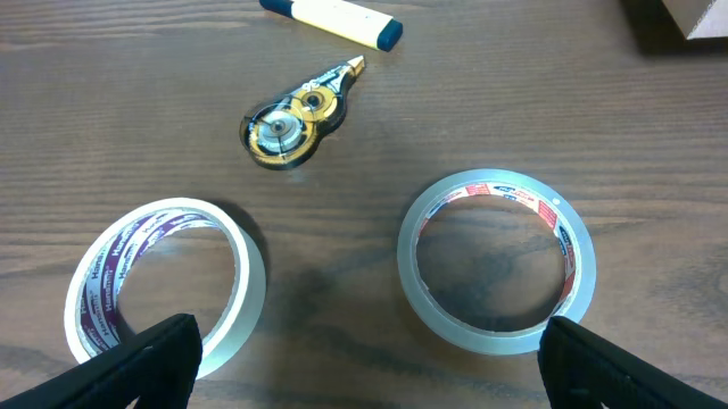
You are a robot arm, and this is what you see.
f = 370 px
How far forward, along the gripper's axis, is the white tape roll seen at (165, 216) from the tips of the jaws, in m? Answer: 0.105 m
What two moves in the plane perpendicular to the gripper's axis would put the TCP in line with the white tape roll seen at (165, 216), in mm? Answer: 109 mm left and 21 mm down
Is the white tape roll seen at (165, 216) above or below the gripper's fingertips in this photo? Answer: above
